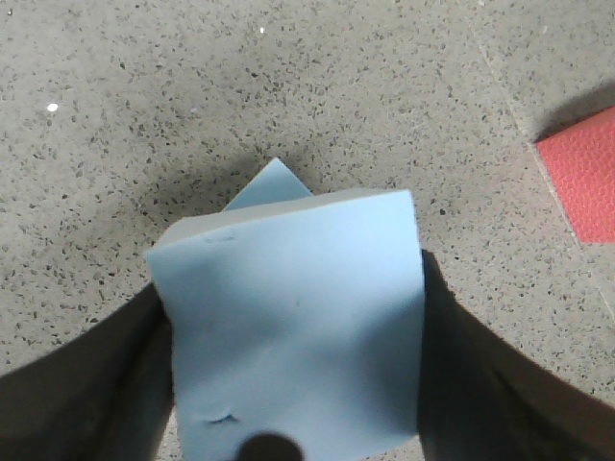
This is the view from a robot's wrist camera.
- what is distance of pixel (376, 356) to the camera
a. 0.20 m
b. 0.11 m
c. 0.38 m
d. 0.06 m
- b
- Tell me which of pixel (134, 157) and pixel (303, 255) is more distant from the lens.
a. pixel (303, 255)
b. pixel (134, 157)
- b
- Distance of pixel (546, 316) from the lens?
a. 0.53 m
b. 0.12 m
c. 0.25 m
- c
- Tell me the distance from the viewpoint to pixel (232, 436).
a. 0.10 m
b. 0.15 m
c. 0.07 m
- a
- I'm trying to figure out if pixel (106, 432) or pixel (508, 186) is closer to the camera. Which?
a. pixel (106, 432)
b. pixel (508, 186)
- a
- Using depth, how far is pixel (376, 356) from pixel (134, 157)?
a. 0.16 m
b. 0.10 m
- a
